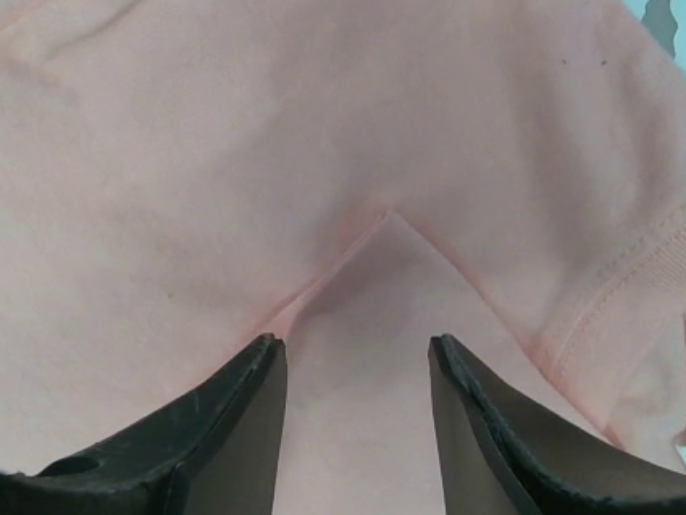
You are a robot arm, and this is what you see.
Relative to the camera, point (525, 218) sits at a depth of 6.4 in.
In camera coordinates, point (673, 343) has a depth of 6.5 in.
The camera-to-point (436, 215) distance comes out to 6.4 in.
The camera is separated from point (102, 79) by 6.1 in.
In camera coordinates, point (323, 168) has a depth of 6.3 in.
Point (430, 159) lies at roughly 6.2 in from the camera.
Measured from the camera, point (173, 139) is 6.3 in away.
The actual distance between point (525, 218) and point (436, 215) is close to 0.9 in.
